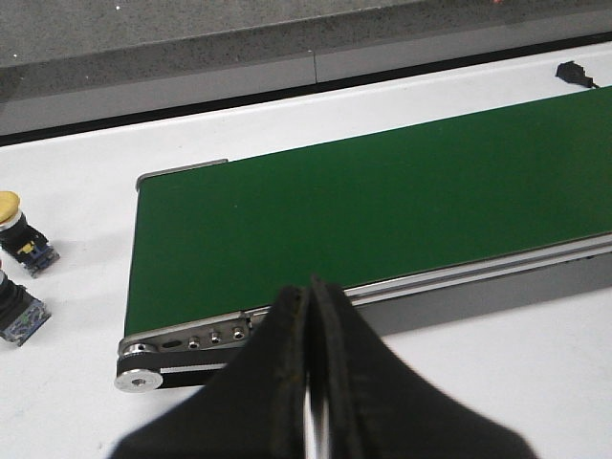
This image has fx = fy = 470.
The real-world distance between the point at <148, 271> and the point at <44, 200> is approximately 9 in.
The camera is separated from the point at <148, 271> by 13 in.
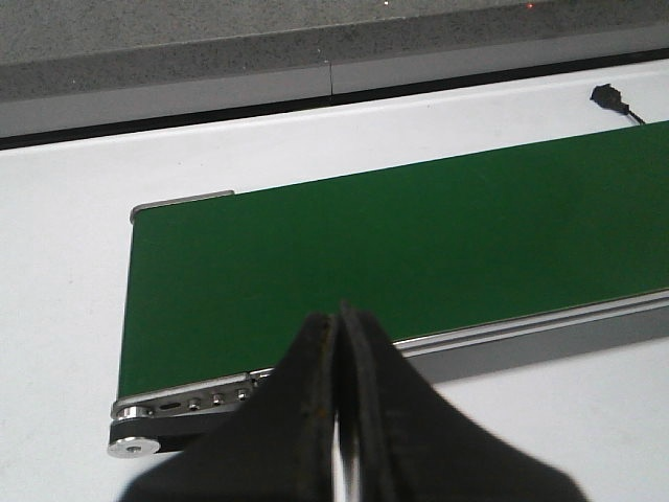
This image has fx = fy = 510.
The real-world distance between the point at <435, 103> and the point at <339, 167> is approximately 6 in.
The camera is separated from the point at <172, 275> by 14 in.
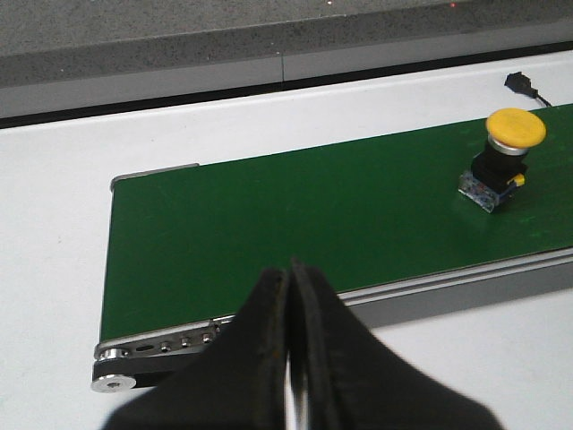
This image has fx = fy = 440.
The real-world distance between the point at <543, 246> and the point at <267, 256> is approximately 8 in.
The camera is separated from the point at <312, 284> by 4 in.
